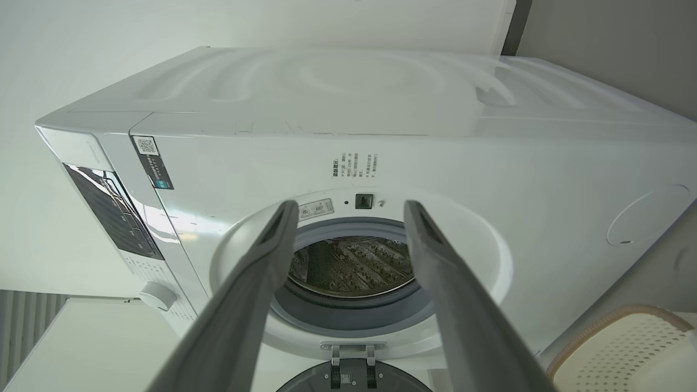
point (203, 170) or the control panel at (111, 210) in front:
point (203, 170)
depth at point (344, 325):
56.2 cm
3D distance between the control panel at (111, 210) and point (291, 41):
59.9 cm
